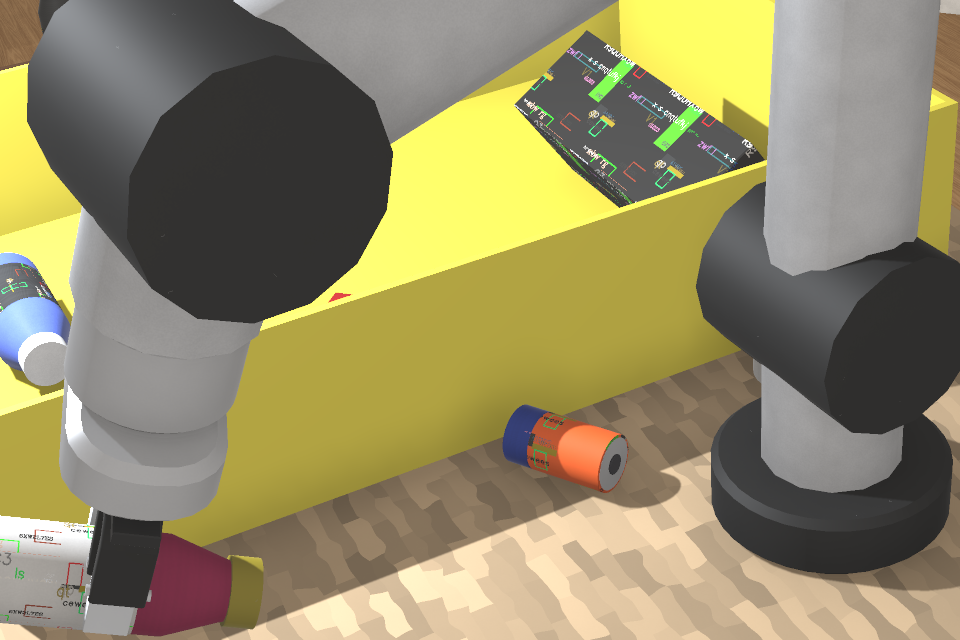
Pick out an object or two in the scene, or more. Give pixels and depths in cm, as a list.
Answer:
- battery (565, 448): 98.8 cm

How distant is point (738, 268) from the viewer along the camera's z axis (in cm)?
89.7

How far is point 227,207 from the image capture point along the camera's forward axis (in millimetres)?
594

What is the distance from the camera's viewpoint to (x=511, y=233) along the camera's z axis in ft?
4.04

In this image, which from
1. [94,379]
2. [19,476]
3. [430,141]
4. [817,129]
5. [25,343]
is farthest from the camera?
[430,141]

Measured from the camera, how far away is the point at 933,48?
2.695ft

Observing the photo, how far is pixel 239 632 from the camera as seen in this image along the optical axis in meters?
0.93

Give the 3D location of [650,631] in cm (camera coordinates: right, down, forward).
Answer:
(8.4, 15.3, 90.4)

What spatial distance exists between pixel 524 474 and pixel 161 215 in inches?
18.36

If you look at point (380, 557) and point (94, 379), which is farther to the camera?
point (380, 557)

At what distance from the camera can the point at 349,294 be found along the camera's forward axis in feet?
3.72

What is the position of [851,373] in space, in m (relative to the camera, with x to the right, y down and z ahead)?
(0.173, 0.025, 0.858)

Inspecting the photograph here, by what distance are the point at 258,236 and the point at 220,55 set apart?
0.06 metres

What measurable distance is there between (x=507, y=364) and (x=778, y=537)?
7.40 inches

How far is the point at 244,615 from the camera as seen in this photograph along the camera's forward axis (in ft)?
2.50

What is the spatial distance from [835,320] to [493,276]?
8.46 inches

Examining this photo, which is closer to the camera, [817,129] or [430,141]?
[817,129]

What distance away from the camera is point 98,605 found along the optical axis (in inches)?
28.48
